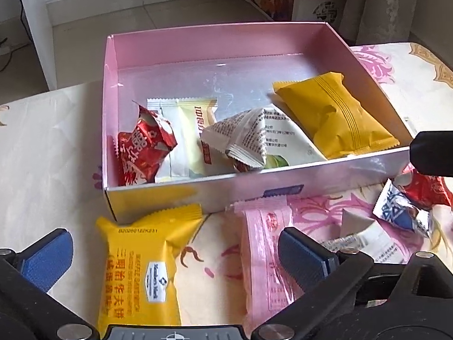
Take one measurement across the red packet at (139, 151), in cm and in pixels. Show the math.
Actual span ≈ 5.5 cm
Edge pixels: (124, 178), (161, 116)
Span in the image = sqrt((161 - 124)^2 + (178 - 116)^2) = 72 px
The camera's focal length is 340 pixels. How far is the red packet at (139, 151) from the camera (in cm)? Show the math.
Depth = focal length * actual span / span in the image = 340 * 5.5 / 72 = 26.0 cm
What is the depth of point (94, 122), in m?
0.319
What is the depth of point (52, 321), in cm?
6.0
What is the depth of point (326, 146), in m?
0.250
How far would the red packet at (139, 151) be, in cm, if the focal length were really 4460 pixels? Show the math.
Depth = focal length * actual span / span in the image = 4460 * 5.5 / 72 = 340.7 cm
